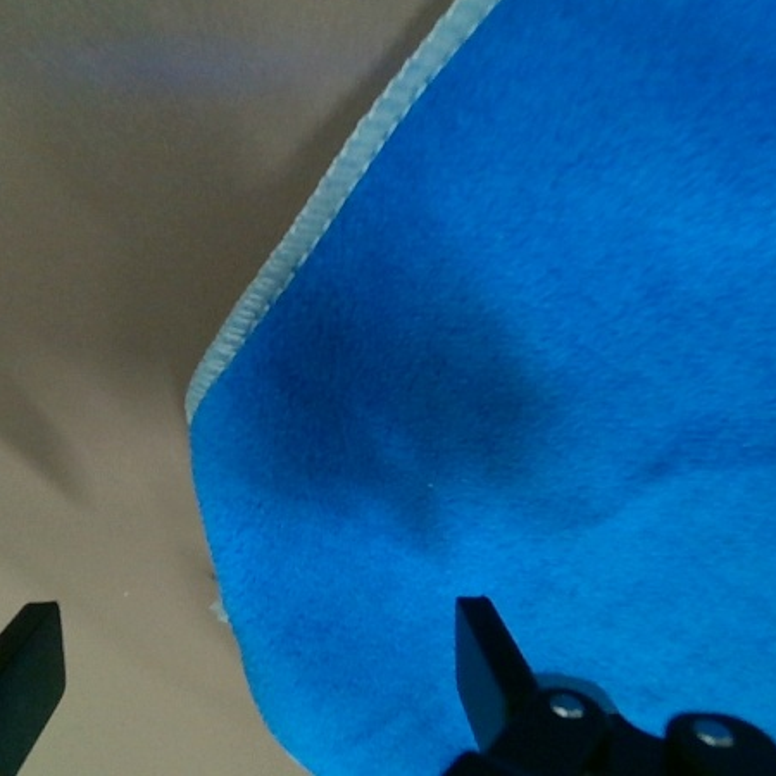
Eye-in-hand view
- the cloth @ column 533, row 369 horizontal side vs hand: right
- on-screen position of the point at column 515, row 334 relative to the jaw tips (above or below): above
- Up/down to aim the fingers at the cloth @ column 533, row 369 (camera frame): up
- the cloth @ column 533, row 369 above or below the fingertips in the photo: above
